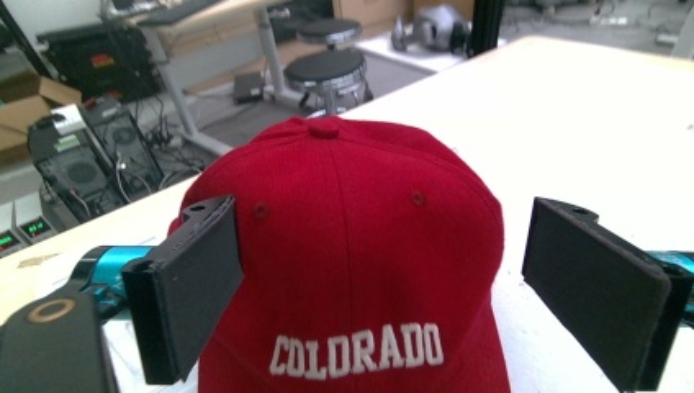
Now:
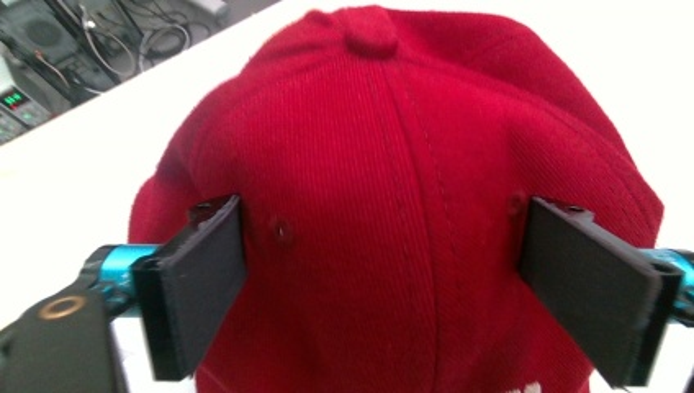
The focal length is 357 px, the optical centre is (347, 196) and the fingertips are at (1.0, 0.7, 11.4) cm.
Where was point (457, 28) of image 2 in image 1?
[384, 128]
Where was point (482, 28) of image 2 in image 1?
[398, 129]
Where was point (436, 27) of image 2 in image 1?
[371, 127]
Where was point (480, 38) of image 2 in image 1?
[398, 133]
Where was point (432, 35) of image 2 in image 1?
[370, 131]
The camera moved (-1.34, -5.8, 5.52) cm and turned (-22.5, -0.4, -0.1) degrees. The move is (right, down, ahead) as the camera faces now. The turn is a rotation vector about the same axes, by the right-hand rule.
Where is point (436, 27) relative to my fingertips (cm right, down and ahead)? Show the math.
Match in image 1: (371, 127)
Lens distortion: small
Corrected for the turn = (371, 127) rotated by (22.5, 0.4, 0.1) degrees = (378, -40)
Shift in y = -40 - 27 = -67 px
Pixels from centre = -40 - 196 = -236 px
Depth = (focal length * move down - pixels from centre * move ahead) / shift = (357 * (-5.8) - (-236) * 5.52) / (-67) = (-2070.6 - (-1302.72)) / (-67) = -767.88 / (-67) = 11.5 cm
Right of the camera = (x - centre x) * depth / focal length = (436 - 347) * 11.5 / 357 = 2.9 cm
Down from the camera = (y - centre y) * depth / focal length = (27 - 196) * 11.5 / 357 = -5.4 cm
From the fingertips = (right, down, depth) - fingertips = (2.9, -5.4, 11.5) - (1.0, 0.7, 11.4) = (1.9, -6.1, 0.1) cm
If I closed now, would that point be between the fingertips? no
